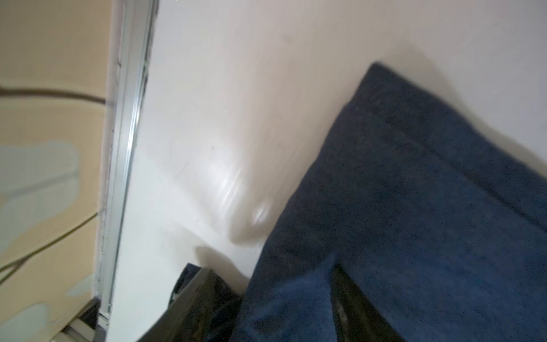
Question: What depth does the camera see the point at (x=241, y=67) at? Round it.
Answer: 8 centimetres

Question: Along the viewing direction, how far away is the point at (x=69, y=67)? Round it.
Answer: 13 centimetres

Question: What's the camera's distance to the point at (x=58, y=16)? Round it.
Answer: 11 centimetres

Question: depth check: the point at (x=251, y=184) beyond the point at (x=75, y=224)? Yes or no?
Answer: no

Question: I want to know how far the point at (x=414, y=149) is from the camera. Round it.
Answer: 7 centimetres

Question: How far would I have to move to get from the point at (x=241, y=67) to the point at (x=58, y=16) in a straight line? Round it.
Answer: 12 centimetres

